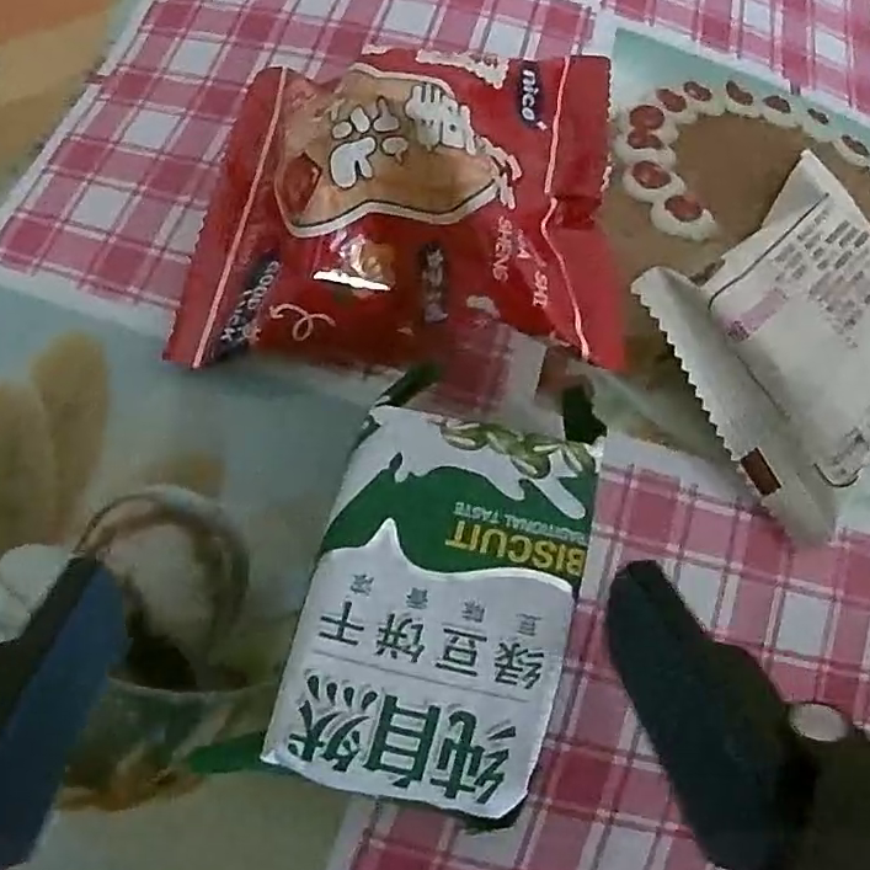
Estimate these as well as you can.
Locate the white packet located at <817, 314> first; is the green-and-white biscuit packet located at <436, 634> on its left or right side in the image? left
Taking the red snack bag located at <399, 215> as the reference point, is the white packet located at <817, 314> to the right or to the left in the picture? right
Is the red snack bag located at <399, 215> too wide relative to a 10 centimetres gripper opening? no
